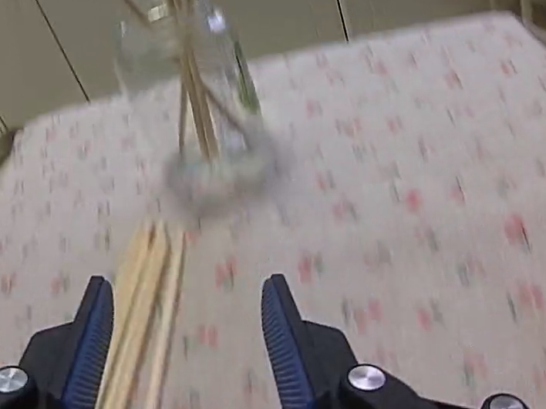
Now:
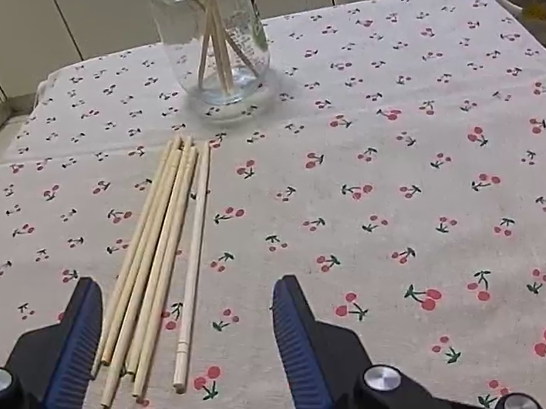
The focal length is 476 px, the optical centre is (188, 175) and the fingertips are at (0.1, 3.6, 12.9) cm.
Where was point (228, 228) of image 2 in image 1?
[199, 359]
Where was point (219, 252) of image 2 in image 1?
[185, 391]
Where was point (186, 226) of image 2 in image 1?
[147, 355]
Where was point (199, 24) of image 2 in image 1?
[174, 81]
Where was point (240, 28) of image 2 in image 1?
[225, 83]
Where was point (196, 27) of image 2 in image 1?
[170, 85]
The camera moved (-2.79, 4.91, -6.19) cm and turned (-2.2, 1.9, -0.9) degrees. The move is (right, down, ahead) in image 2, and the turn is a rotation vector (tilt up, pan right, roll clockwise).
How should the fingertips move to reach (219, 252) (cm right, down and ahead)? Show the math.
Match in image 1: (185, 391)
Lens distortion: too large to triangulate
Depth ≈ 27.2 cm
Right of the camera = (x - centre x) × depth / focal length = (219 - 188) × 27.2 / 476 = 1.8 cm
Down from the camera = (y - centre y) × depth / focal length = (252 - 175) × 27.2 / 476 = 4.4 cm
From the fingertips = (right, down, depth) - fingertips = (1.8, 4.4, 27.2) - (0.1, 3.6, 12.9) = (1.7, 0.8, 14.3) cm
Would closing now pinch that exact spot? no
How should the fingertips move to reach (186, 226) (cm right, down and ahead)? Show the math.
Match in image 1: (147, 355)
Lens distortion: small
With the camera's turn undone = (147, 355) rotated by (2.2, -1.9, 0.9) degrees = (129, 334)
Shift in y = 334 - 226 = 108 px
Pixels from centre = 334 - 175 = 159 px
Depth = (focal length × move down - pixels from centre × move ahead) / shift = (476 × 4.91 - 159 × (-6.19)) / 108 = (2337.16 - (-984.21)) / 108 = 3321.37 / 108 = 30.8 cm
Right of the camera = (x - centre x) × depth / focal length = (186 - 188) × 30.8 / 476 = -0.1 cm
Down from the camera = (y - centre y) × depth / focal length = (226 - 175) × 30.8 / 476 = 3.3 cm
From the fingertips = (right, down, depth) - fingertips = (-0.1, 3.3, 30.8) - (0.1, 3.6, 12.9) = (-0.2, -0.3, 17.9) cm
Would closing now pinch that exact spot? no
